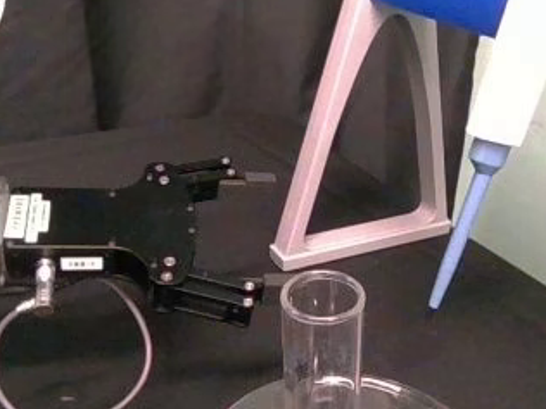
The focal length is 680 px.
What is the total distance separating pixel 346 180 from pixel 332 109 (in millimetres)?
200

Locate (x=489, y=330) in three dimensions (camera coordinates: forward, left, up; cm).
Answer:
(48.1, -15.3, -8.9)

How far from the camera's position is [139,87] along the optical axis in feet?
2.59

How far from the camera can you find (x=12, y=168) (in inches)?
27.07

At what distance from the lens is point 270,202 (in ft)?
2.10

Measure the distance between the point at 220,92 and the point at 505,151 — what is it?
0.54m

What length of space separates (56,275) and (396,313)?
25.5cm

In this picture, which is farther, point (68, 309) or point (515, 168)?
point (515, 168)

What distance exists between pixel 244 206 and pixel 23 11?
0.31 metres

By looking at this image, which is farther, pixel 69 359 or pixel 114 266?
pixel 69 359

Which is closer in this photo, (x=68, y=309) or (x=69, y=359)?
(x=69, y=359)

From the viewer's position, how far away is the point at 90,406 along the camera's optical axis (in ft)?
1.29

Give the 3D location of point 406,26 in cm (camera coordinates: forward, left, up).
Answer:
(50.0, -9.8, 13.1)

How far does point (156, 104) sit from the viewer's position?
811 mm

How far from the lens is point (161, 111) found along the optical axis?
0.82 m

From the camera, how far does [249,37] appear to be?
816mm

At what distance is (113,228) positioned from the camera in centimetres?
35.3

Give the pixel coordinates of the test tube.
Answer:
(320, 382)
